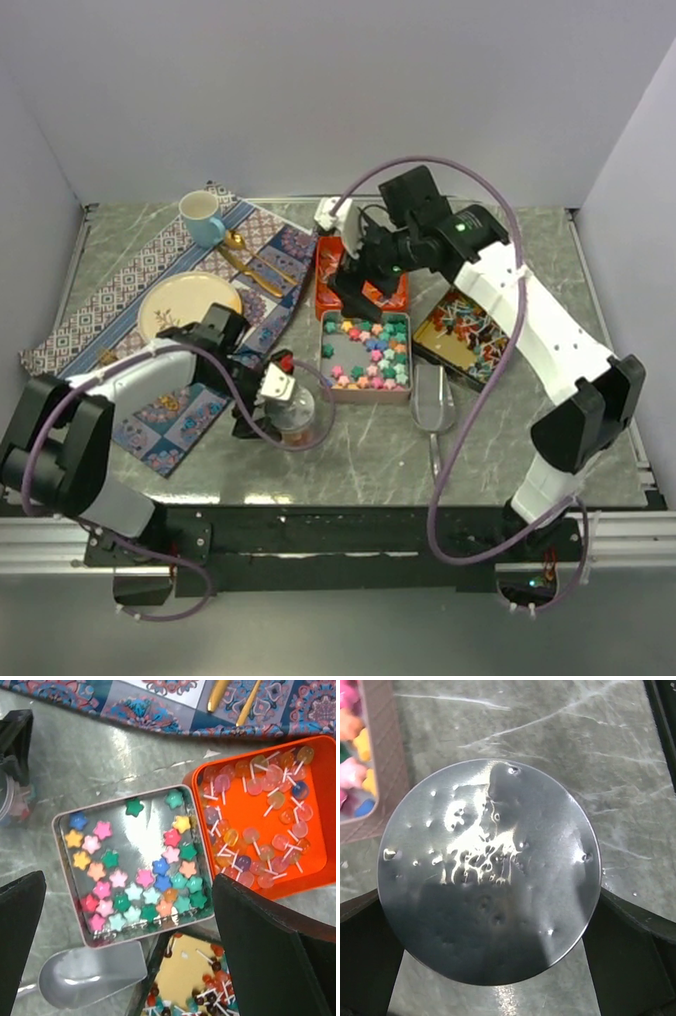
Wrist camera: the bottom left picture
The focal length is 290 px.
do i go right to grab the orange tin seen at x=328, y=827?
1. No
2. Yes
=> 2.
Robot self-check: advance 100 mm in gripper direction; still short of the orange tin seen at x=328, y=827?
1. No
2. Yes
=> 2.
